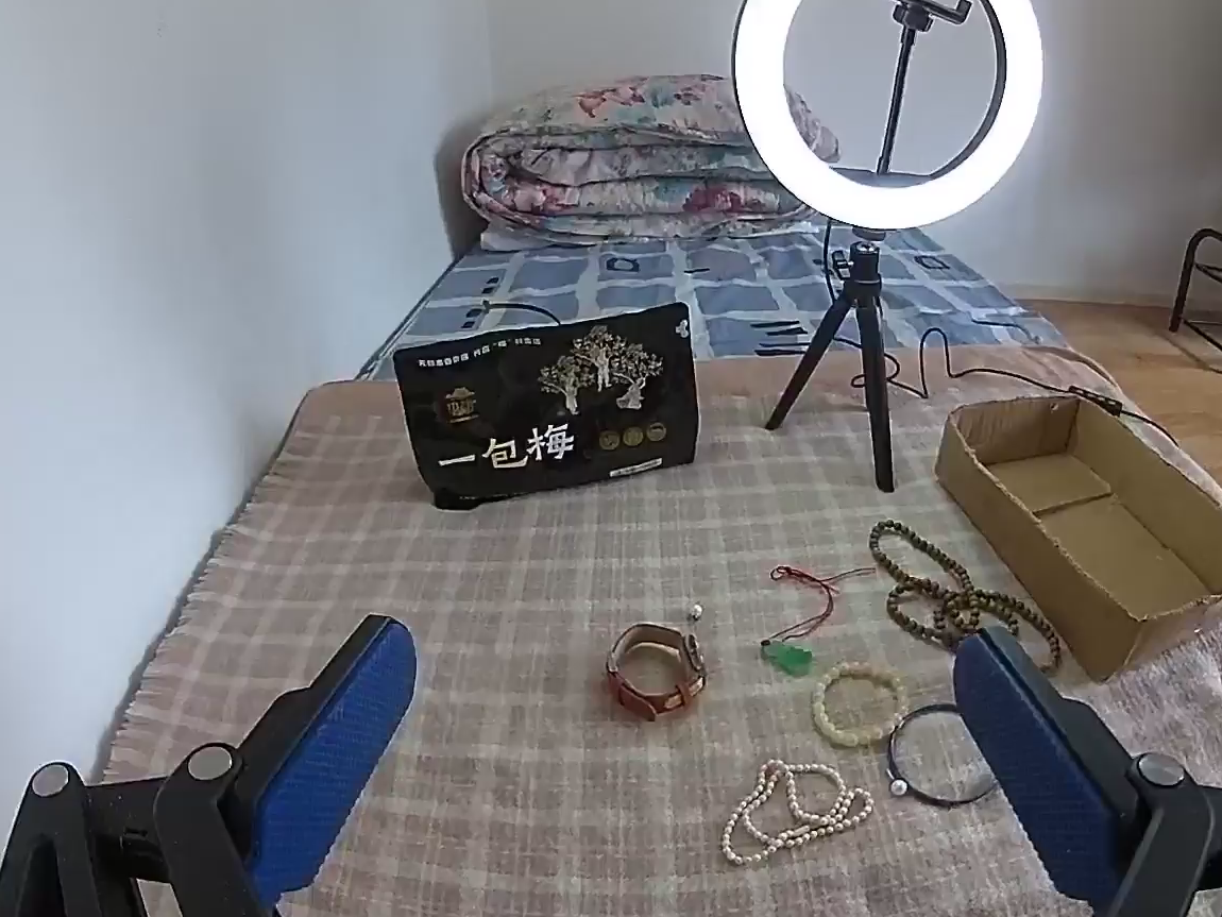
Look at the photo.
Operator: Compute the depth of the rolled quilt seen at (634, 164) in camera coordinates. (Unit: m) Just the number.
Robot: 1.189
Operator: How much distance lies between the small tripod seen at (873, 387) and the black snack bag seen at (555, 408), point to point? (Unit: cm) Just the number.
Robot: 26.3
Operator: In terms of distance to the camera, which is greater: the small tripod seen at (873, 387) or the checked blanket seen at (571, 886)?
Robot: small tripod
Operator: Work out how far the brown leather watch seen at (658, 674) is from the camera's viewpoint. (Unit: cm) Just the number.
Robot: 38.1
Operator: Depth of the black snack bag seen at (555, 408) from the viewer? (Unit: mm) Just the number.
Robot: 516
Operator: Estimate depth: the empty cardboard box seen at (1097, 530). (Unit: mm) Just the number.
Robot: 456
